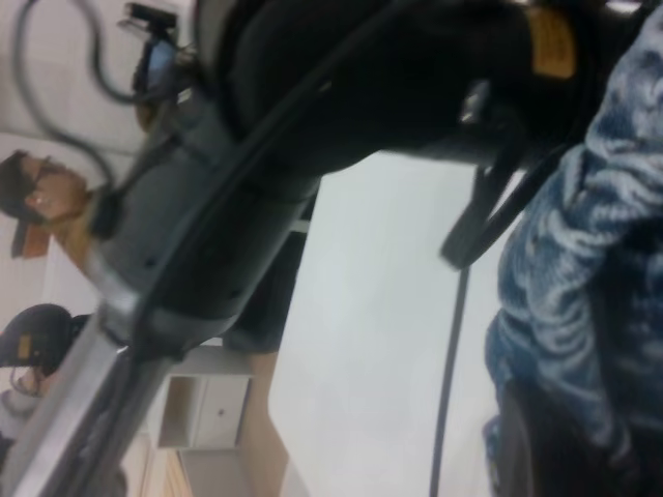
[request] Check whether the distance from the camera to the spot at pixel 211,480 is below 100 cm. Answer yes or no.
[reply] No
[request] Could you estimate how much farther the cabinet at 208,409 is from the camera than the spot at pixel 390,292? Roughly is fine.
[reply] 235 cm
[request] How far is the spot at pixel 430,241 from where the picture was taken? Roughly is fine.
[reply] 53 cm
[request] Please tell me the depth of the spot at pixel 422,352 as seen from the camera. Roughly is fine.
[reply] 52 cm
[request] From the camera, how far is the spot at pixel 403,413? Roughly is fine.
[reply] 53 cm
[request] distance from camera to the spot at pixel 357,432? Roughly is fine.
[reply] 60 cm
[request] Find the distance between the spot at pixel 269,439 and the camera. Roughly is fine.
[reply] 262 cm
